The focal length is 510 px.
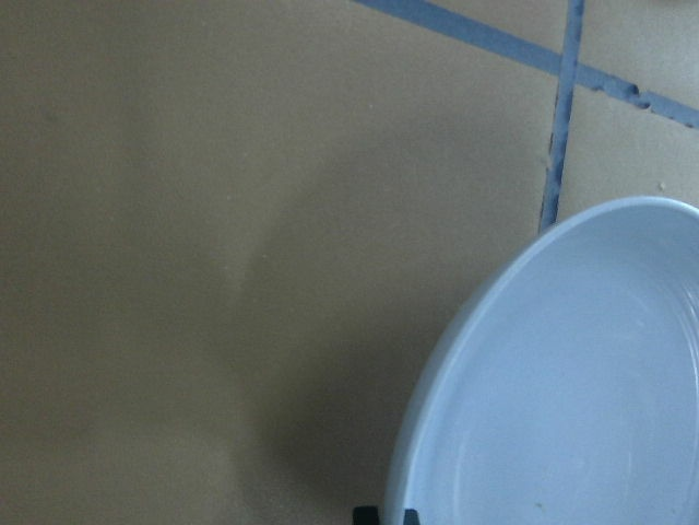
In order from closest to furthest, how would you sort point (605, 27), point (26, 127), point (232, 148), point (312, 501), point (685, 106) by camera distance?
point (26, 127), point (232, 148), point (312, 501), point (605, 27), point (685, 106)

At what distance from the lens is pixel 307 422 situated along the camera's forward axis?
182 mm

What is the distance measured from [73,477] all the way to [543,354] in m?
0.17

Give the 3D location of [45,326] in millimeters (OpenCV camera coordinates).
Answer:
(-86, 17, 144)

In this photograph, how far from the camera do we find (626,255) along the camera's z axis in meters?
0.20

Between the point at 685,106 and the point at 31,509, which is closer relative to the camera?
the point at 31,509

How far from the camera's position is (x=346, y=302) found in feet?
0.60

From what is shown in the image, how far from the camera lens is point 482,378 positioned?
0.19 m

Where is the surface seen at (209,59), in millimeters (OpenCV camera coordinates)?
(-43, -63, 156)

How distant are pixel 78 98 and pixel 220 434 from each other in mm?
111

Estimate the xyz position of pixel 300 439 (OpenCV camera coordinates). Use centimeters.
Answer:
(-1.8, 6.2, 18.1)

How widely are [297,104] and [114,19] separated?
0.191ft

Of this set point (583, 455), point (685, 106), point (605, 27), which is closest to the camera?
point (583, 455)

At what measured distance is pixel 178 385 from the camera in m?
0.16

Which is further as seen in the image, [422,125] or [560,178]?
[560,178]

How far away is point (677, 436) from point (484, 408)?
0.348 ft

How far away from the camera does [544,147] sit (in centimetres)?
21.9

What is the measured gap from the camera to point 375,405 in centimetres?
19.3

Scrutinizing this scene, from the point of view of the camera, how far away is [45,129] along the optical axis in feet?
0.46

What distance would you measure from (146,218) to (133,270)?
1.6 cm

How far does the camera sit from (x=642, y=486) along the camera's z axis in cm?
22.1

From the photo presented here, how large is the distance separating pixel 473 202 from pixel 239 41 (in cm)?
10.6

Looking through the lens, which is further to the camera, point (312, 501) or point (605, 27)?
point (605, 27)
